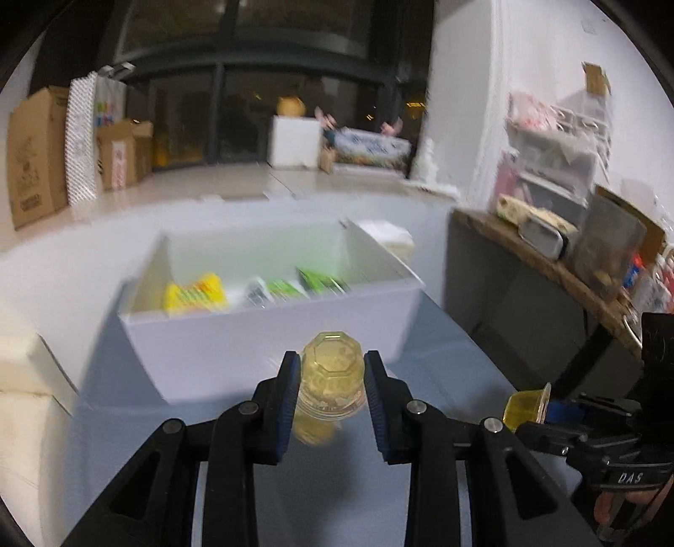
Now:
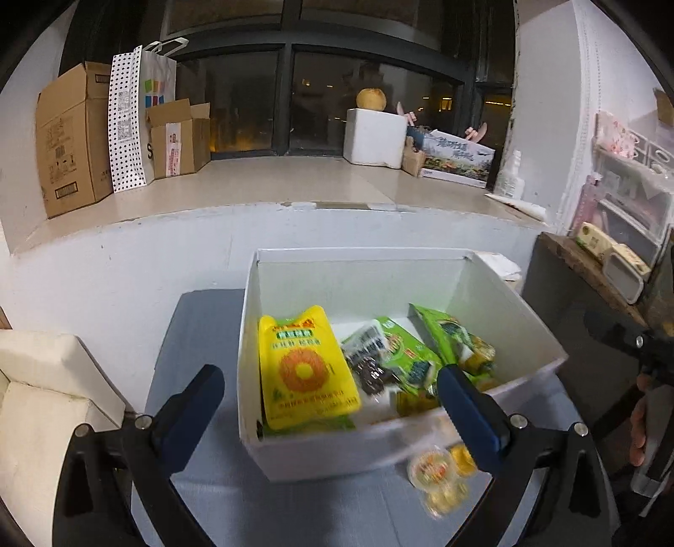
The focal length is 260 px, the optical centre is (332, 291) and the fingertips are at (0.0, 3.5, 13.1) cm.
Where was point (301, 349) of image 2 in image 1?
[195, 303]
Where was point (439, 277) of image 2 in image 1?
[320, 243]
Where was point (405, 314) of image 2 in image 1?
[294, 277]
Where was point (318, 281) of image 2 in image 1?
[212, 253]
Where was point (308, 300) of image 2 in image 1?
[205, 269]
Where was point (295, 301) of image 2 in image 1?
[195, 271]
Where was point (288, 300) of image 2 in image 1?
[189, 269]
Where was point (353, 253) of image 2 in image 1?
[237, 228]
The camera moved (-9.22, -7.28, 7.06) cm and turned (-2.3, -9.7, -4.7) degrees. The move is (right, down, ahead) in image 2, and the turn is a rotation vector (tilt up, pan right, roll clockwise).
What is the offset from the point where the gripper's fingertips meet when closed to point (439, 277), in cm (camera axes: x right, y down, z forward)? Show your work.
Same point in image 1: (320, 243)
Lens distortion: too large to triangulate
Depth ≈ 33.5 cm
Right of the camera ≈ 14.6 cm
Down from the camera ≈ -1.8 cm
Offset = (right, down, depth) - fingertips = (14.6, -1.8, 33.5) - (0.0, 3.5, 13.1) = (14.6, -5.3, 20.4) cm
Between the fingers? no
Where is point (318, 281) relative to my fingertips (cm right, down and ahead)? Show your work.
Same point in image 1: (212, 253)
Lens distortion: too large to triangulate
Depth ≈ 30.3 cm
Right of the camera = (x - centre x) * depth / focal length = (318 - 332) * 30.3 / 260 = -1.6 cm
Down from the camera = (y - centre y) * depth / focal length = (281 - 291) * 30.3 / 260 = -1.2 cm
Offset = (right, down, depth) - fingertips = (-1.6, -1.2, 30.3) - (0.0, 3.5, 13.1) = (-1.6, -4.7, 17.2) cm
Between the fingers? no
